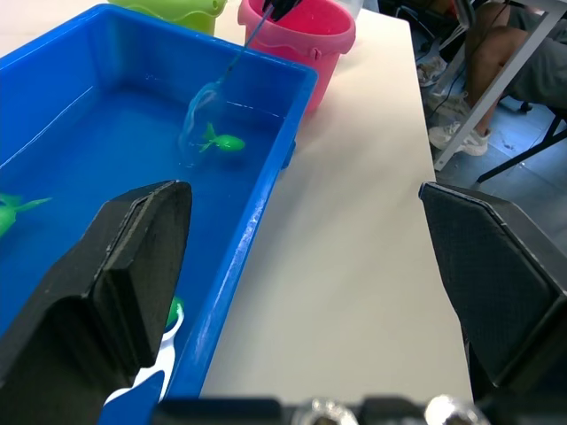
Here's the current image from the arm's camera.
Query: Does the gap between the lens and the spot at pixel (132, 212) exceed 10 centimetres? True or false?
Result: False.
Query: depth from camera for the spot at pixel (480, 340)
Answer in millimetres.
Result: 73
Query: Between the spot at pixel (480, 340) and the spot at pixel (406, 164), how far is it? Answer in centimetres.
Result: 31.2
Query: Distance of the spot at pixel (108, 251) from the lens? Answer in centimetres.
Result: 6.0
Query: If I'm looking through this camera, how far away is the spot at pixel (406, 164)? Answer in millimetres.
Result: 363
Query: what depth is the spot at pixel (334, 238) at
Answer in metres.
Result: 0.277
